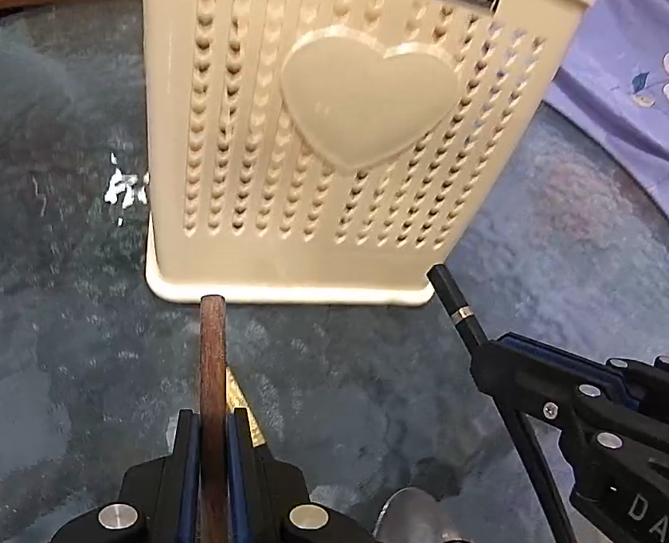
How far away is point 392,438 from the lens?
0.180 metres

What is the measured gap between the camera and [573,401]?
12.4cm

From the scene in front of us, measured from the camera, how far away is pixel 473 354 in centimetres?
16.6

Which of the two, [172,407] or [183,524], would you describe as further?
[172,407]

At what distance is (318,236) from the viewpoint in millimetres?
186

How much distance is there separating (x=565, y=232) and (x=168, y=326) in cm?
27.8

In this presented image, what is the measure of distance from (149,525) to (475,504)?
138 millimetres

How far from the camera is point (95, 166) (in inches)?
9.54

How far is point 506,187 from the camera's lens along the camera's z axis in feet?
1.120

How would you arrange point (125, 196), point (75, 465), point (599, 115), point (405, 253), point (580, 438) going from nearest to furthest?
point (580, 438), point (75, 465), point (405, 253), point (125, 196), point (599, 115)

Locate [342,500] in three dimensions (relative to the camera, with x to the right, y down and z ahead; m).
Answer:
(0.006, 0.079, 0.158)

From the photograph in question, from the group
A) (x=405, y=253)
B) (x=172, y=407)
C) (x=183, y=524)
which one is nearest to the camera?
(x=183, y=524)

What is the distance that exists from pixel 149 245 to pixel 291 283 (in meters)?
0.066

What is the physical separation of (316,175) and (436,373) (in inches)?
4.00

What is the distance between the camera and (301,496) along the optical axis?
3.44 inches

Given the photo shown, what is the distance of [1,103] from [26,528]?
0.287 meters

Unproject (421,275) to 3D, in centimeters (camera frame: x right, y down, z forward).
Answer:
(4.0, 0.1, 21.9)

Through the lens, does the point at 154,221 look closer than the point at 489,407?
Yes

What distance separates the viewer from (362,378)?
0.196 metres

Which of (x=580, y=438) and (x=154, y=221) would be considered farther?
(x=154, y=221)

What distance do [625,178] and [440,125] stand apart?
1.347ft

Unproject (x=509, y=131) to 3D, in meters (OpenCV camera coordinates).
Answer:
(0.065, -0.049, 0.164)

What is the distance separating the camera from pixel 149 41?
115 mm
